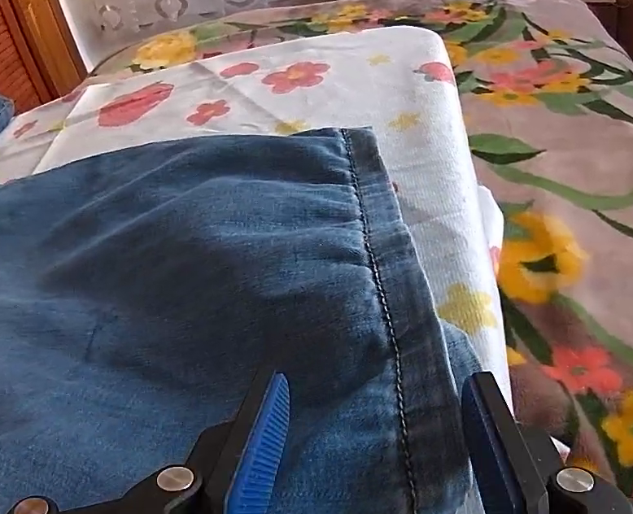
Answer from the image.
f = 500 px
Q1. What depth would a depth sensor at the camera report for point x=447, y=359? Give it in centimeters.
A1. 14.3 centimeters.

Q2. Which sits in front relative to the camera, point x=526, y=487 or point x=587, y=177?
A2. Point x=526, y=487.

Q3. Of the two, point x=124, y=31 and point x=551, y=275, which is closest to the camera?
A3. Point x=551, y=275.

Q4. Would you say point x=147, y=493 or point x=630, y=192 is farther from the camera?
A4. Point x=630, y=192.

Q5. Give me the direct distance from point x=526, y=487 to point x=147, y=493. Give it in centimeters.
A5. 6.2 centimeters.

